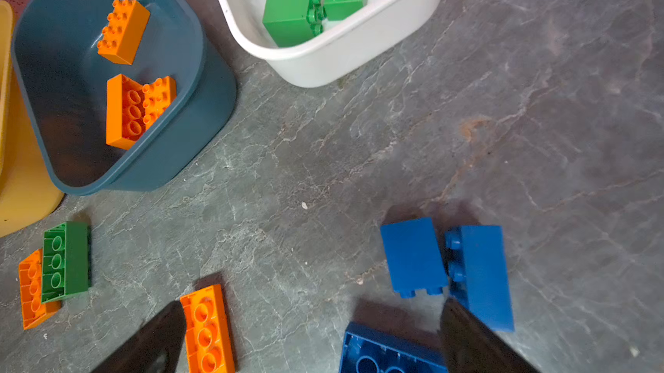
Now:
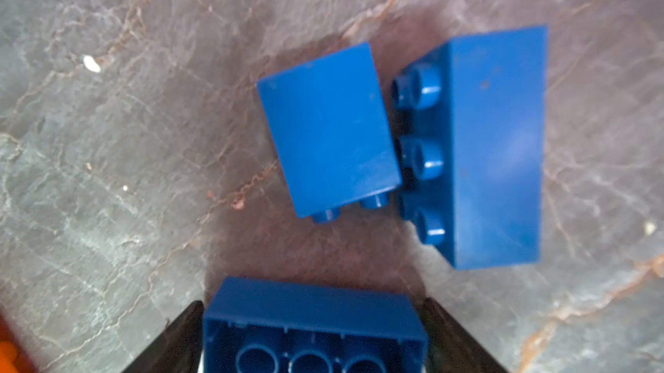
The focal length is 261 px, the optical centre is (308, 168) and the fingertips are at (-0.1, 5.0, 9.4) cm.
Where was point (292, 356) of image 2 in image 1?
[386, 369]
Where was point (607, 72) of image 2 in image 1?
[572, 243]
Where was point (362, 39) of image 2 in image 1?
[428, 210]
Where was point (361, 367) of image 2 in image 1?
out of view
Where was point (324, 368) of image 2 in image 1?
out of view
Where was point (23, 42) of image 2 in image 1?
[280, 194]
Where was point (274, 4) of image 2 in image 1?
[388, 191]
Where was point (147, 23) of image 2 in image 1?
[331, 192]
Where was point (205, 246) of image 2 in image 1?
[339, 302]
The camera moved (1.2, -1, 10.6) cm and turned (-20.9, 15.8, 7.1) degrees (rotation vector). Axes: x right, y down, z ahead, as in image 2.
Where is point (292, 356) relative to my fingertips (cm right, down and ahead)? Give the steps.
In image 1: (386, 369)
Lens distortion: small
With the camera's turn undone = (386, 369) rotated by (20.9, -15.8, -7.1) degrees = (319, 237)
Disparity in y = 237 − 356 = -119 px
Pixels from centre = 237 − 168 = 69 px
Depth = (focal length × move down − pixels from centre × move ahead) ÷ disparity = (261 × (-1) − 69 × 10.6) ÷ (-119) = (-261 − 731.4) ÷ (-119) = -992.4 ÷ (-119) = 8.3 cm
Right of the camera ≈ -0.5 cm
Down from the camera ≈ 5.6 cm
From the fingertips = (right, down, depth) − fingertips = (-0.5, 5.6, 8.3) − (-0.1, 5.0, 9.4) = (-0.4, 0.6, -1.1) cm
Would closing now pinch that exact spot? yes
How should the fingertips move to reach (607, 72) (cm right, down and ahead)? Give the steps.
In image 1: (572, 243)
Lens distortion: small
With the camera's turn undone = (572, 243) rotated by (20.9, -15.8, -7.1) degrees = (454, 118)
Disparity in x = 454 − 607 = -153 px
Pixels from centre = 454 − 308 = 146 px
Depth = (focal length × move right − pixels from centre × move ahead) ÷ disparity = (261 × 1.2 − 146 × 10.6) ÷ (-153) = (313.2 − 1547.6) ÷ (-153) = -1234.4 ÷ (-153) = 8.1 cm
Right of the camera ≈ 9.3 cm
Down from the camera ≈ -2.8 cm
From the fingertips = (right, down, depth) − fingertips = (9.3, -2.8, 8.1) − (-0.1, 5.0, 9.4) = (9.4, -7.8, -1.3) cm
Would closing now pinch that exact spot? no
